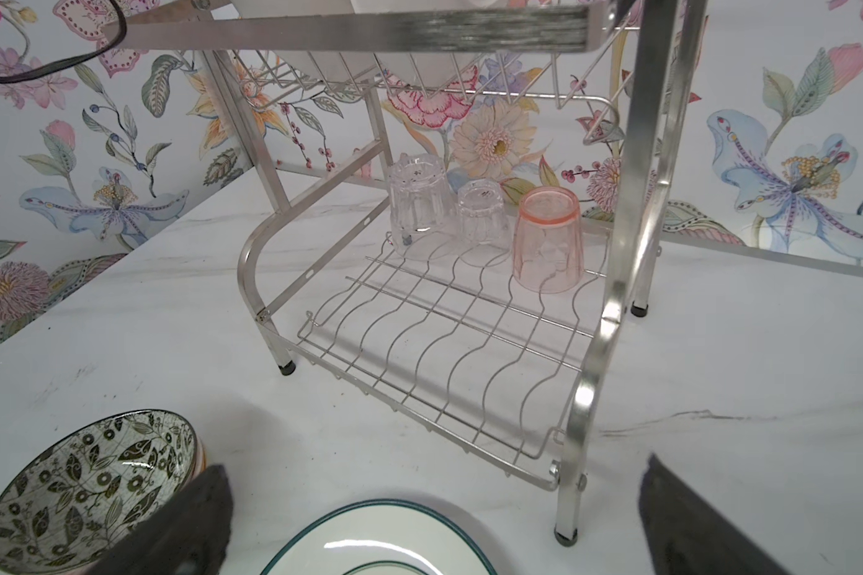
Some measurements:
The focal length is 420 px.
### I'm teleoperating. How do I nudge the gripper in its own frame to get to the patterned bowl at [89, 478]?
261 millimetres left, 206 millimetres down, 155 millimetres forward

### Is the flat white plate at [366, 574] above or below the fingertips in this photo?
below

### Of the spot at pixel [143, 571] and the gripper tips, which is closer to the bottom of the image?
the spot at pixel [143, 571]

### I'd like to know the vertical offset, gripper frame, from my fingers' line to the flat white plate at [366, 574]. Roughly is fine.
250 millimetres down

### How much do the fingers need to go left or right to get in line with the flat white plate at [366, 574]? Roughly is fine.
45 millimetres left

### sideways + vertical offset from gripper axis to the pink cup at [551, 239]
114 millimetres right, 76 millimetres down

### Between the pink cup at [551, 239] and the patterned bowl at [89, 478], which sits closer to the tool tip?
the pink cup

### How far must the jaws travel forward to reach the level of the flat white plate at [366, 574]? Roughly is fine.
112 millimetres

